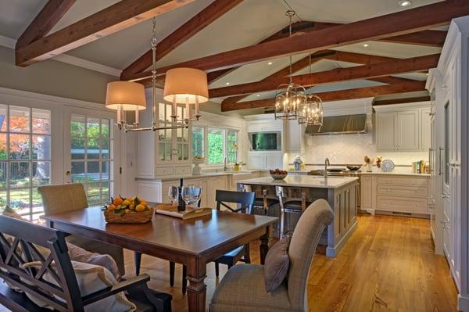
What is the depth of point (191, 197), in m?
2.496
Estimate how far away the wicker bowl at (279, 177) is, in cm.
448.0
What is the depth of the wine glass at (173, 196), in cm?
260.7
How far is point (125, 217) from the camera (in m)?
2.188
